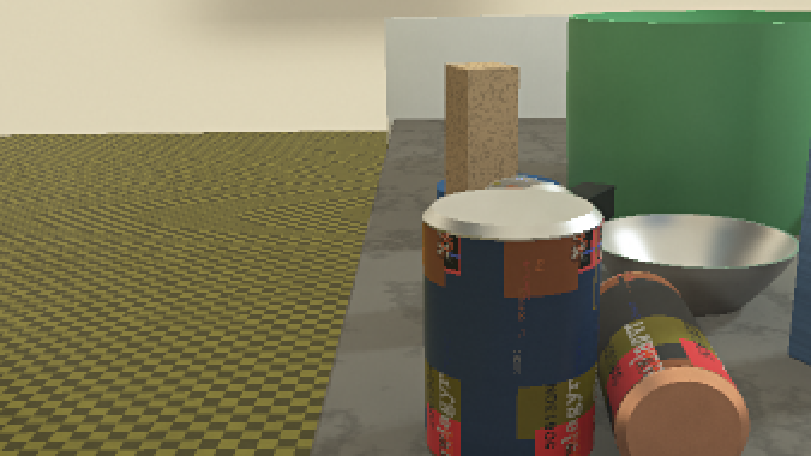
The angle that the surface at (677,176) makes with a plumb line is 3 deg.
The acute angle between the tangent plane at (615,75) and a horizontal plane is 90 deg.
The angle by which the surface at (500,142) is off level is 90 deg.
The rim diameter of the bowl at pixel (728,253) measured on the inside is 12.5 centimeters.
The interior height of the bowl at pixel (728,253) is 3.4 centimeters.
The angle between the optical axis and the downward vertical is 75 deg.
